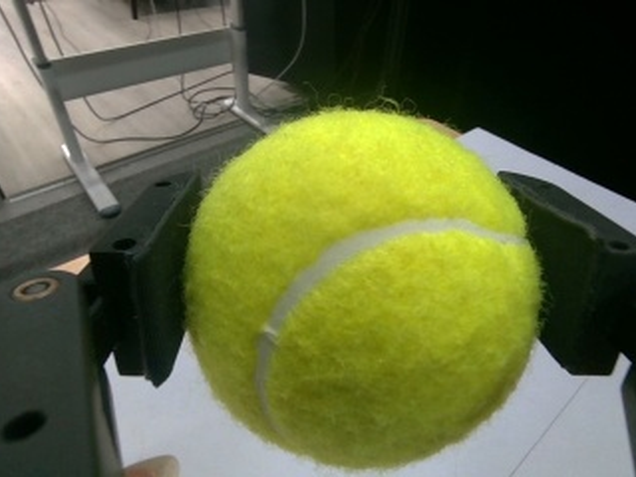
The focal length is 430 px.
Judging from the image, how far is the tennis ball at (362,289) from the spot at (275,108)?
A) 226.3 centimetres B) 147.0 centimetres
A)
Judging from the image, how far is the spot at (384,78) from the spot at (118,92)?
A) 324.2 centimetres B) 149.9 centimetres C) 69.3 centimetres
B)
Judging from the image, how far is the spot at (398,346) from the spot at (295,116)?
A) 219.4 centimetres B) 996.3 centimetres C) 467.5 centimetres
A)
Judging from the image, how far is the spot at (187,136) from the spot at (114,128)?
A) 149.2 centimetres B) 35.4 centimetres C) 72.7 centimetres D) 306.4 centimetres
B)
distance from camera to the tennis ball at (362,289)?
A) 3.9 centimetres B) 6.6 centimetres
B)
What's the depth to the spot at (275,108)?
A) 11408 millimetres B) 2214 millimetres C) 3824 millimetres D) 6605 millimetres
B)
